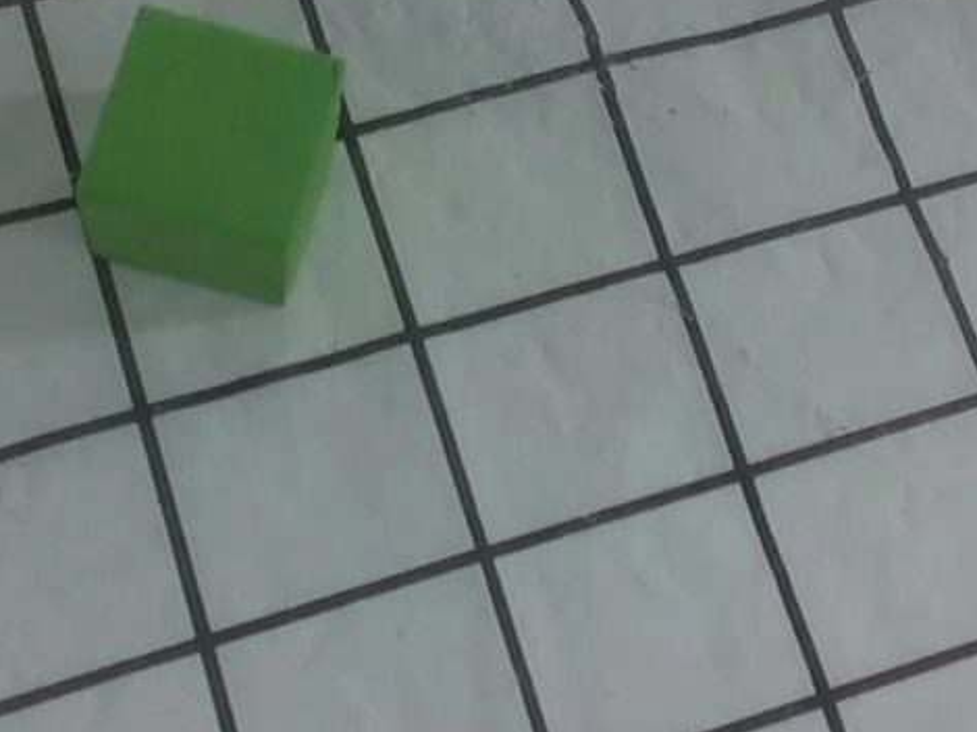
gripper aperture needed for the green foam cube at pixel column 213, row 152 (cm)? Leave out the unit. 3.7
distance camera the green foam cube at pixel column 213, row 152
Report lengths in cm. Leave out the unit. 29.7
